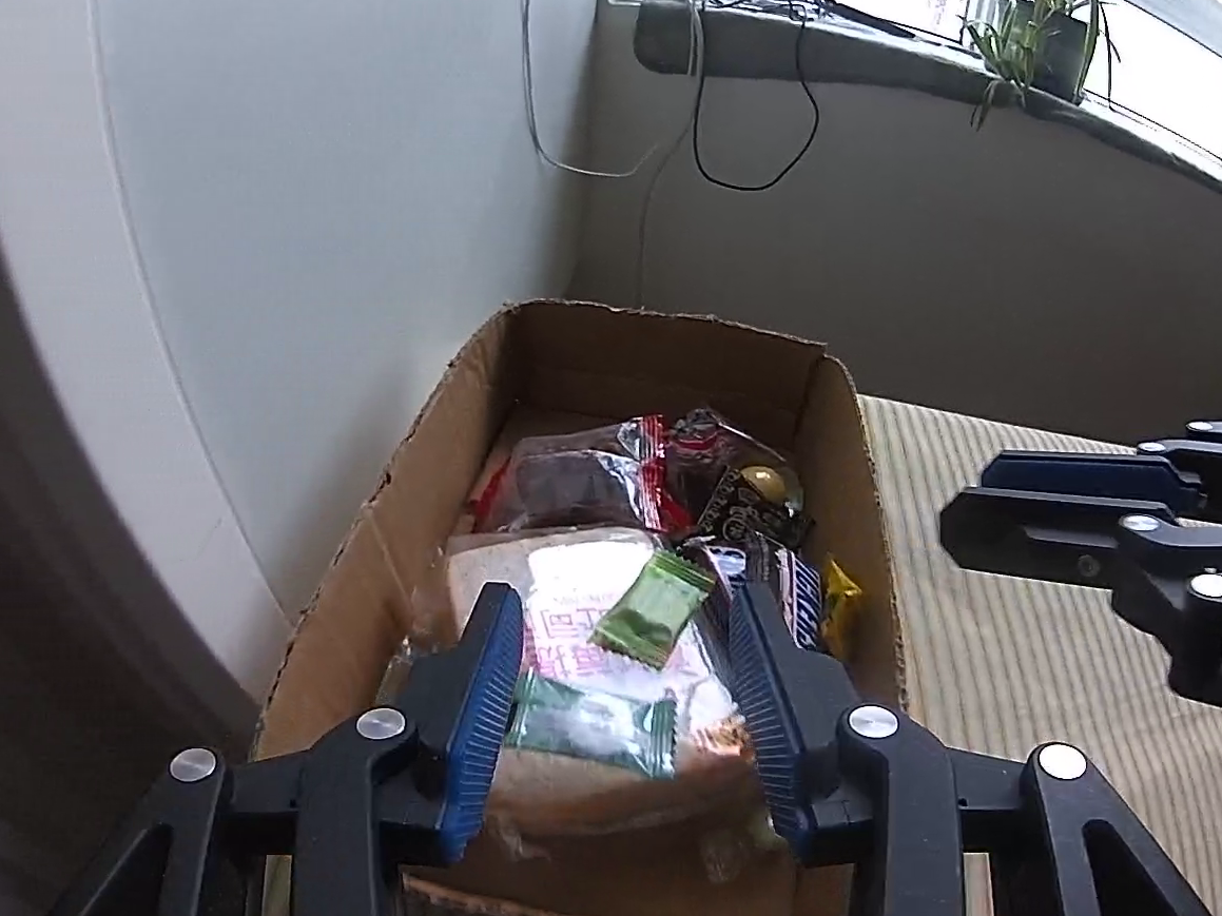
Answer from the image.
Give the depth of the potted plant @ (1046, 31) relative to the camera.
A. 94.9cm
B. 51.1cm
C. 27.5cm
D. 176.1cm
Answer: B.
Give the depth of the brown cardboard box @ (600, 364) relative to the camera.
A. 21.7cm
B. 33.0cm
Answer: B.
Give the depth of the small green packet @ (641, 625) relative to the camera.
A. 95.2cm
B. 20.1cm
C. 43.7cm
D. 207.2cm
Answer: B.
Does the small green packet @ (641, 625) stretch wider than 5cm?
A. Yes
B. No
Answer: B.
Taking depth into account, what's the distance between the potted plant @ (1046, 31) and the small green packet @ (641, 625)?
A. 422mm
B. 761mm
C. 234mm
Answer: B.
